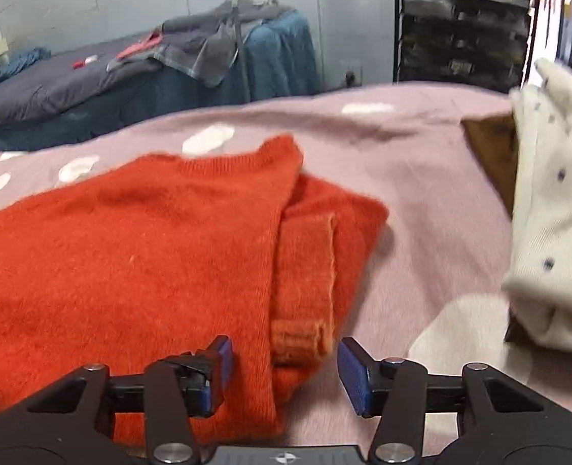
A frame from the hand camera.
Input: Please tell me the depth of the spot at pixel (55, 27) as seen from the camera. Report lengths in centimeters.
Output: roughly 168.4 centimeters
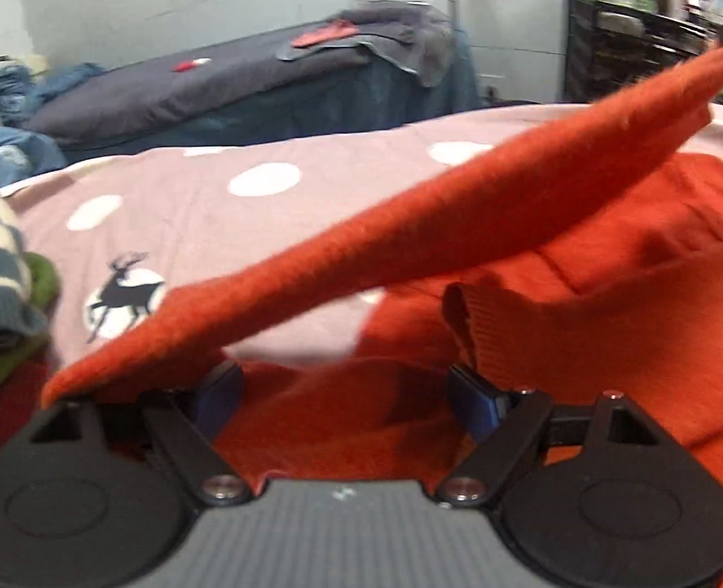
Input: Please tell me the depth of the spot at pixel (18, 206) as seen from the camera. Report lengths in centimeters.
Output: roughly 38.0 centimeters
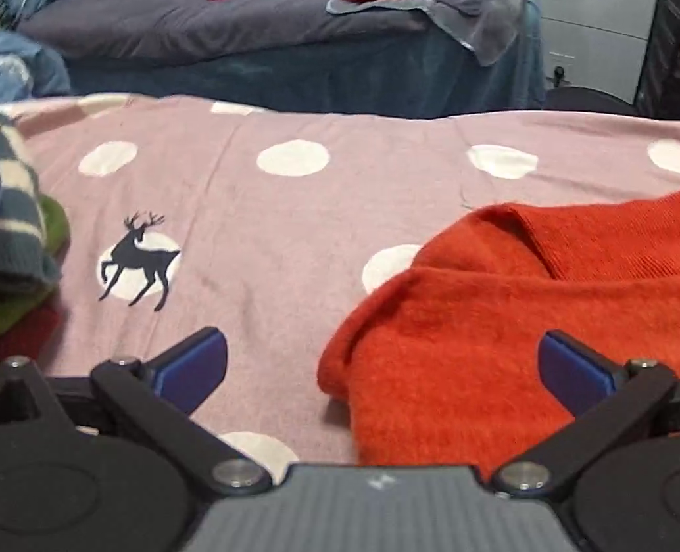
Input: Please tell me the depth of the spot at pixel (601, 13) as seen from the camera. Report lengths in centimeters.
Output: roughly 114.7 centimeters
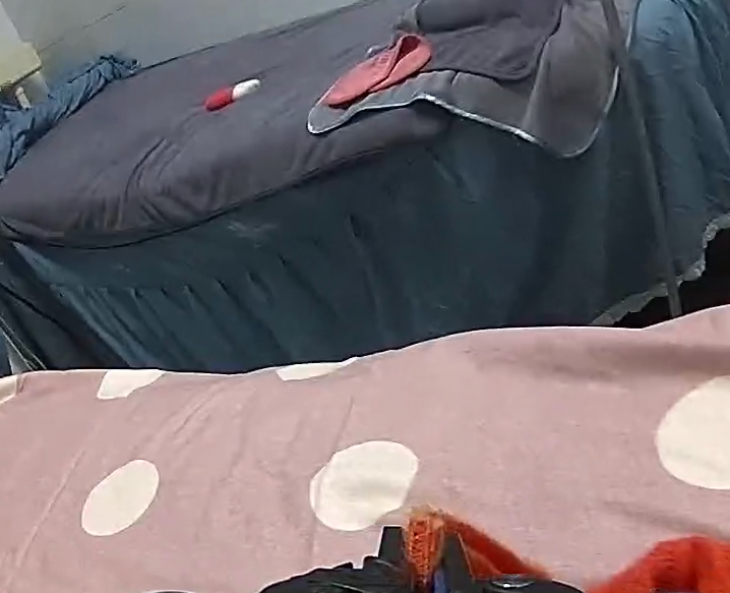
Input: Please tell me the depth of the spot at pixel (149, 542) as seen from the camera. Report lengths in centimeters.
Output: roughly 46.2 centimeters
